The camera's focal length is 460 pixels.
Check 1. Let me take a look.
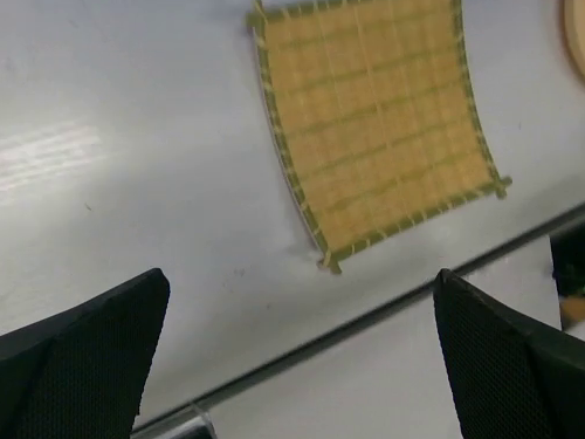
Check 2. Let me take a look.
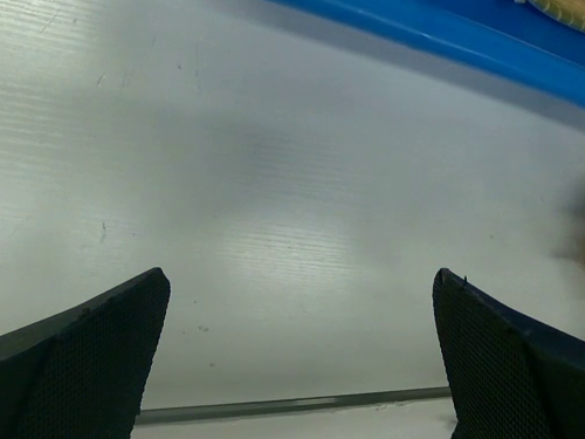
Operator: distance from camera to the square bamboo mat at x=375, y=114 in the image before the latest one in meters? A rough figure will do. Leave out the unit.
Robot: 0.41
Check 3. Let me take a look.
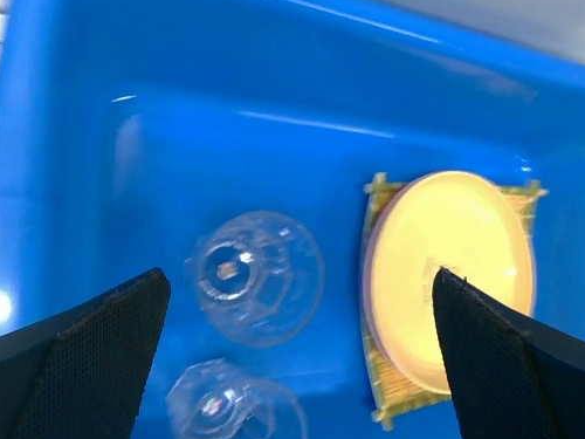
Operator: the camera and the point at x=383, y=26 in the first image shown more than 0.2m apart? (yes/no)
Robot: yes
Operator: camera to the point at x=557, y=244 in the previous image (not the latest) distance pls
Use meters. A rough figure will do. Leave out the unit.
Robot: 0.52
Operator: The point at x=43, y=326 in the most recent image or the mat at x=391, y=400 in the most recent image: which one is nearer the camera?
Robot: point at x=43, y=326 in the most recent image
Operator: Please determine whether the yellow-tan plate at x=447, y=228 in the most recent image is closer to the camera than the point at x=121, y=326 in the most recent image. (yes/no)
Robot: no
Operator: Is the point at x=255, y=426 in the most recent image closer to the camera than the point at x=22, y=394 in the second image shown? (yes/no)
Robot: no
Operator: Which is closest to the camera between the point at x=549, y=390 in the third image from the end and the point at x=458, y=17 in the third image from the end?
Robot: point at x=549, y=390 in the third image from the end
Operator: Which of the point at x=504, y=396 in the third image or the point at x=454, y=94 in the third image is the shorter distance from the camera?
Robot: point at x=504, y=396 in the third image
